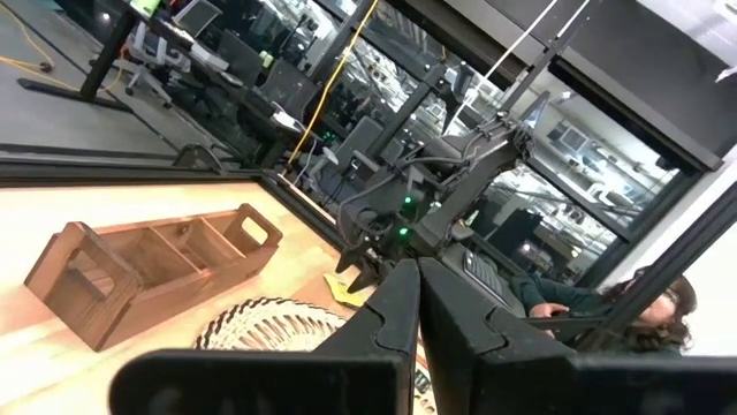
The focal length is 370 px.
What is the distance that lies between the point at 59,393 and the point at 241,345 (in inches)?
5.94

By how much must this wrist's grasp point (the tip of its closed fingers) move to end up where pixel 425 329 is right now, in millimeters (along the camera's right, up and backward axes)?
(2, -7, 29)

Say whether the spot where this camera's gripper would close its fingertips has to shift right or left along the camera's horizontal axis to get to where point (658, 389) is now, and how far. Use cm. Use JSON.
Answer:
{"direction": "right", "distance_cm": 1.7}

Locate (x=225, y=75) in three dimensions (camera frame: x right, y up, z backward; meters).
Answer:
(-0.787, 0.728, -1.993)

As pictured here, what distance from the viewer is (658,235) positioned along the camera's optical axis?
3.024 metres

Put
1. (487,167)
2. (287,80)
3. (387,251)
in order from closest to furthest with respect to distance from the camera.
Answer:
(387,251), (487,167), (287,80)

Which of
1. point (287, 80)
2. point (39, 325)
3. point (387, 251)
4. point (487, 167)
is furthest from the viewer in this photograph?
point (287, 80)

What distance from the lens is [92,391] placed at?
242 millimetres

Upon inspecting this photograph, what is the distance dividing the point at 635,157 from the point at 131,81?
4.447 m

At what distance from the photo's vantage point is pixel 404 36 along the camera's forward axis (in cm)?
340.4

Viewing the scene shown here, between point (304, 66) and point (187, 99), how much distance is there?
1157 mm

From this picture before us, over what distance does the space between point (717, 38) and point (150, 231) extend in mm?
3869

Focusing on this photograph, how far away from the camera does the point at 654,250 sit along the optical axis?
9.795ft

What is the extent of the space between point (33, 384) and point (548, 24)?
12.062ft

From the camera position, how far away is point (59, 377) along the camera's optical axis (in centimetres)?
23.5

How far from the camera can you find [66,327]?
0.265 metres

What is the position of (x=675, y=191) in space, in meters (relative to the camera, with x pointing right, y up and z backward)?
(2.557, 0.163, -3.106)

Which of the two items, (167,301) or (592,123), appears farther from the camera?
(592,123)

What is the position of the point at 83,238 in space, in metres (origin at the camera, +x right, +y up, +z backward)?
(-0.207, -0.019, -0.265)

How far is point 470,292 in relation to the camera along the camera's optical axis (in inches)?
3.13

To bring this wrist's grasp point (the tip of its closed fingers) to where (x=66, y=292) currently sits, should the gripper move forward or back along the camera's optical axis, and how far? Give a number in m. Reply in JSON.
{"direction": "forward", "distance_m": 0.157}

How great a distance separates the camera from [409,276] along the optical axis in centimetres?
9.0

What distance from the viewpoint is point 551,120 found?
3306 mm

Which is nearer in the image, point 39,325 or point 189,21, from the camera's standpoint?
point 39,325

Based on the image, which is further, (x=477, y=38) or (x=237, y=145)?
(x=237, y=145)

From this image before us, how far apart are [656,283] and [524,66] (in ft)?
9.602

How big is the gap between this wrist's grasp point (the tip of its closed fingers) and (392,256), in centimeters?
48.4
